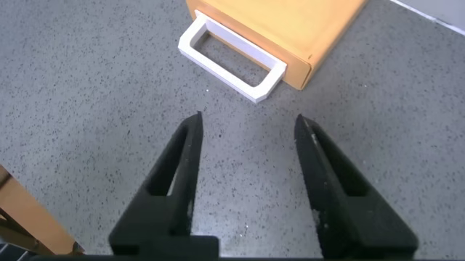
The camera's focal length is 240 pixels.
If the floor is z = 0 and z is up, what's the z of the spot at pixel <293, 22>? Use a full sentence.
Relative to the floor, the height of the spot at pixel <293, 22> is 0.075 m.
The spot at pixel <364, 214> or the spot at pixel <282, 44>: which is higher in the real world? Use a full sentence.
Of the spot at pixel <364, 214> and the spot at pixel <282, 44>, the spot at pixel <364, 214> is higher.
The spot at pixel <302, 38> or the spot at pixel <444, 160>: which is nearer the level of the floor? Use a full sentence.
Of the spot at pixel <302, 38> and the spot at pixel <444, 160>, the spot at pixel <444, 160> is lower.
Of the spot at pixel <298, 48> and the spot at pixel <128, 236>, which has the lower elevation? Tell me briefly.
The one that's lower is the spot at pixel <298, 48>.
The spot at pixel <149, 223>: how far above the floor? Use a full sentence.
Measured up from the floor, the spot at pixel <149, 223> is at 0.235 m.
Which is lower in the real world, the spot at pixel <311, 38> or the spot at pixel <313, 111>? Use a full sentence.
Of the spot at pixel <311, 38> and the spot at pixel <313, 111>, the spot at pixel <313, 111> is lower.
